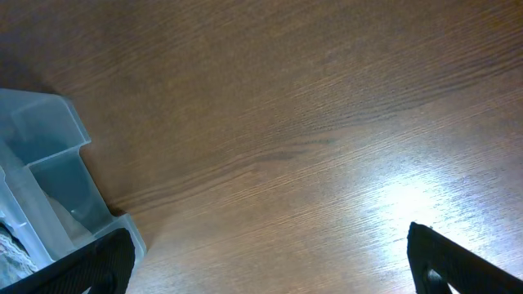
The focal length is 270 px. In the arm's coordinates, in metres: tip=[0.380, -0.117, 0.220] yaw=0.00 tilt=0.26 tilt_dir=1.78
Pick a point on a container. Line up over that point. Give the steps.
Container: at (46, 196)
Where the gripper would land: (270, 142)
Gap right in the picture ≈ -0.204 m
Gap up in the picture ≈ -0.039 m
Picture right, in the arm's axes = (cos(yaw), sin(yaw)) = (cos(0.00), sin(0.00)) = (1.000, 0.000)
Picture up, in the arm's axes = (-sin(yaw), cos(yaw)) = (0.000, 1.000)
Move = gap right × picture right + gap up × picture up = -0.204 × (1.000, 0.000) + (-0.039) × (0.000, 1.000) = (-0.204, -0.039) m
Target = tip + move = (0.380, -0.117) + (-0.204, -0.039) = (0.176, -0.156) m
Distance to move = √((-0.204)² + (-0.039)²) = 0.208 m
Lined up before the move (within 0.02 m)? 0.208 ≥ 0.02, so no
